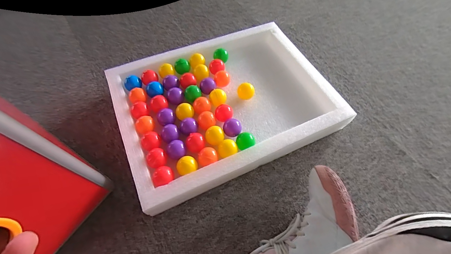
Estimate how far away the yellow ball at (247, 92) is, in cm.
47.9
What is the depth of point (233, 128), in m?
0.421
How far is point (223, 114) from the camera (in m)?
0.436
